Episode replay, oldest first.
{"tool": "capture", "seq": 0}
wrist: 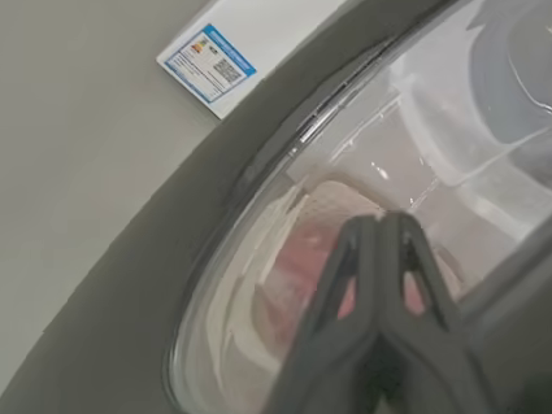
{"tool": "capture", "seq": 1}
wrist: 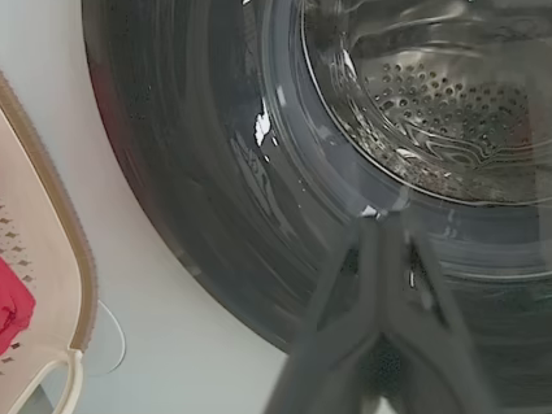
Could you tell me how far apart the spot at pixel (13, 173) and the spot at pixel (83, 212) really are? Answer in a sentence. Going straight from the spot at pixel (13, 173) to the spot at pixel (83, 212) covers 0.053 m.
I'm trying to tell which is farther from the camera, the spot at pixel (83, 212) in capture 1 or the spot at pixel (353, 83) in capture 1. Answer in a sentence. As for the spot at pixel (83, 212) in capture 1 and the spot at pixel (353, 83) in capture 1, the farther away is the spot at pixel (83, 212) in capture 1.
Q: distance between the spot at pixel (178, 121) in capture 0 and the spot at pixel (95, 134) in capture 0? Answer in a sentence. The straight-line distance between the spot at pixel (178, 121) in capture 0 and the spot at pixel (95, 134) in capture 0 is 0.084 m.
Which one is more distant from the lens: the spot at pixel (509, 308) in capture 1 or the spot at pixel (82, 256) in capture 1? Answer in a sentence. Of the spot at pixel (509, 308) in capture 1 and the spot at pixel (82, 256) in capture 1, the one farther from the camera is the spot at pixel (82, 256) in capture 1.
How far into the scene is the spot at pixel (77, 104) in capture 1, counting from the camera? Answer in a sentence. The z-distance from the camera to the spot at pixel (77, 104) in capture 1 is 0.433 m.
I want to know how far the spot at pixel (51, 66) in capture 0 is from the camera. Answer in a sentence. Judging by eye, the spot at pixel (51, 66) in capture 0 is 0.623 m from the camera.
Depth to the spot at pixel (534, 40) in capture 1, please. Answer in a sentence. The image puts the spot at pixel (534, 40) in capture 1 at a depth of 0.335 m.
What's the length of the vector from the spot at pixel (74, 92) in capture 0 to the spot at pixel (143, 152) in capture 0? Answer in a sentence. Measured in 3D, the distance from the spot at pixel (74, 92) in capture 0 to the spot at pixel (143, 152) in capture 0 is 0.085 m.
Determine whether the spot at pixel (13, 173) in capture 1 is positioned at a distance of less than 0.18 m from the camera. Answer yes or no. no
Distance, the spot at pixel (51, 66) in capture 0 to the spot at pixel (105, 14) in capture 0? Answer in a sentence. distance from the spot at pixel (51, 66) in capture 0 to the spot at pixel (105, 14) in capture 0 is roughly 0.078 m
